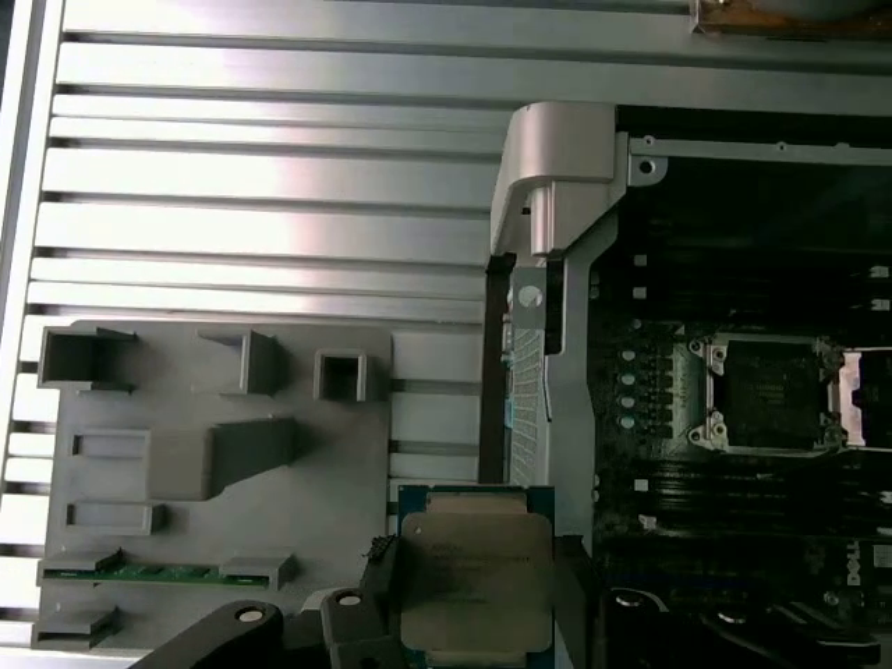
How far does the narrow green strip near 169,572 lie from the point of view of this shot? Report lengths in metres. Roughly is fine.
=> The camera is 0.33 metres from the narrow green strip near 169,572.
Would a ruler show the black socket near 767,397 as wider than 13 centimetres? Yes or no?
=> No
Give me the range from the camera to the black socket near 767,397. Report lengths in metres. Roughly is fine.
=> Maybe 0.34 metres.
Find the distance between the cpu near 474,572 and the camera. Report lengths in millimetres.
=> It's roughly 151 millimetres from the lens.
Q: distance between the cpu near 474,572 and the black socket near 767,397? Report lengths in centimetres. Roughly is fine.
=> Close to 27 centimetres.
